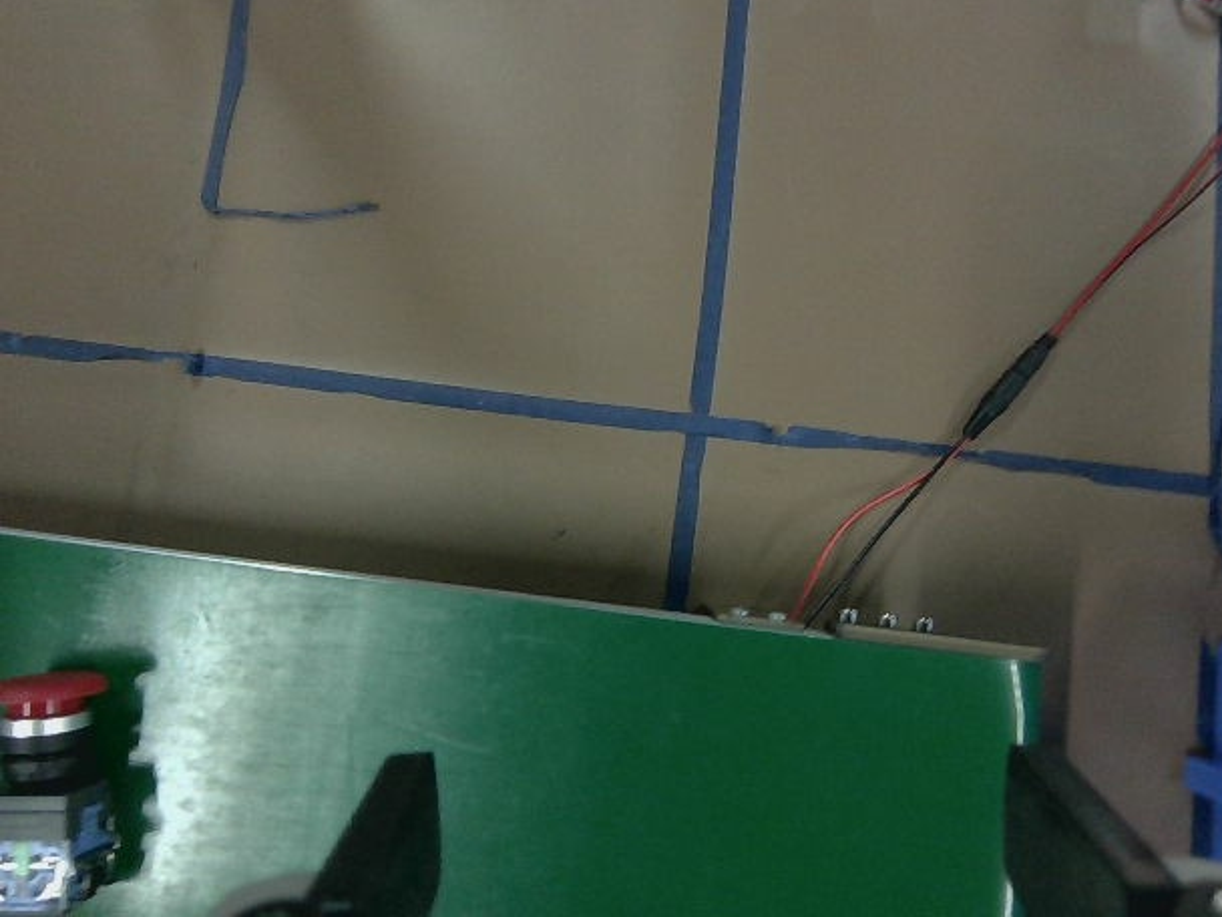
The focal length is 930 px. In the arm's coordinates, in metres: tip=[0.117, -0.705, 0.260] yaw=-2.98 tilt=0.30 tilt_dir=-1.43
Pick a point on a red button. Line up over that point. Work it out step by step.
Red button: at (55, 694)
Going straight down, the gripper lands at: (682, 687)
Gap right in the image ≈ -0.228 m
Gap up in the image ≈ 0.004 m
Image right, in the arm's axes = (cos(yaw), sin(yaw)) = (cos(-2.98), sin(-2.98)) = (-0.987, -0.161)
Image up, in the arm's axes = (-sin(yaw), cos(yaw)) = (0.161, -0.987)
Move = gap right × image right + gap up × image up = -0.228 × (-0.987, -0.161) + 0.004 × (0.161, -0.987) = (0.226, 0.033) m
Goal = tip + move = (0.117, -0.705) + (0.226, 0.033) = (0.343, -0.672) m
Length of the move = √(0.226² + 0.033²) = 0.228 m
Lined up to begin with (within 0.02 m)? 0.228 ≥ 0.02, so no
